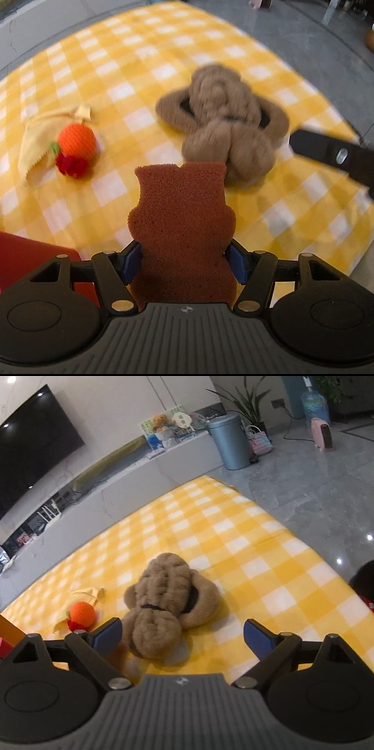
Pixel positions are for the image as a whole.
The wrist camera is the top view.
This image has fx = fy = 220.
camera depth of the point at (230, 104) (millimeters) = 165
closer to camera (the brown sponge seen at (181, 227) vs the orange crocheted ball seen at (78, 141)) = brown sponge
depth to the point at (202, 172) (millimeters) = 122
the pale yellow cloth seen at (37, 138) z-depth (millimeters) = 181
farther from camera (the point at (25, 221) vs the point at (307, 77)) = point at (307, 77)
